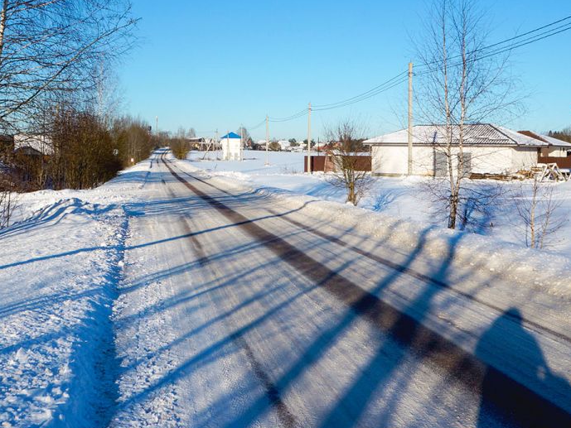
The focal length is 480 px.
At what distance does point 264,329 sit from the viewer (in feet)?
14.5

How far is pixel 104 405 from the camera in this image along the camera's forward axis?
3.08m

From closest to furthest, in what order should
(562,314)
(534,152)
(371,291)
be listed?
(562,314), (371,291), (534,152)

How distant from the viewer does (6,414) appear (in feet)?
8.88

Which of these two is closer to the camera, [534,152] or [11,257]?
[11,257]

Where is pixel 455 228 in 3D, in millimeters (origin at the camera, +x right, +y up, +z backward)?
(4148, -310, -12089)

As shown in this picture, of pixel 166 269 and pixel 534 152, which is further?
pixel 534 152

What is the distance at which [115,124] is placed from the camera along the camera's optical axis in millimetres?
33816

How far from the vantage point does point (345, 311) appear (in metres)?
4.93

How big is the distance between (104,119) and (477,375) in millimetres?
28092

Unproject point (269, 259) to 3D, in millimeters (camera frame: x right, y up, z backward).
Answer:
(-253, -684, -7575)

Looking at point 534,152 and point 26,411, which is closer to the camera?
point 26,411

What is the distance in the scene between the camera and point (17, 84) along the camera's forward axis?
654 cm

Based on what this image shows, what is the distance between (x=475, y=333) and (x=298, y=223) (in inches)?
305

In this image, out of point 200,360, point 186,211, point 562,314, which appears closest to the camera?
point 200,360

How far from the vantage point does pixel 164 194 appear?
20157mm

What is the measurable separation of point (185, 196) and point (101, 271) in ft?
42.4

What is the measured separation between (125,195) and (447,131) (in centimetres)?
1310

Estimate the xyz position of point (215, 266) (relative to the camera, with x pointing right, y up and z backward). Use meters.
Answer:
(-1.02, -0.74, -7.12)

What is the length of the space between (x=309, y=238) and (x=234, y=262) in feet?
8.13

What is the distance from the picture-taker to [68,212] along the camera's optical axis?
40.6 ft

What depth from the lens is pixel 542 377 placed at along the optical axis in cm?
341

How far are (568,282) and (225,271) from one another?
13.6 feet
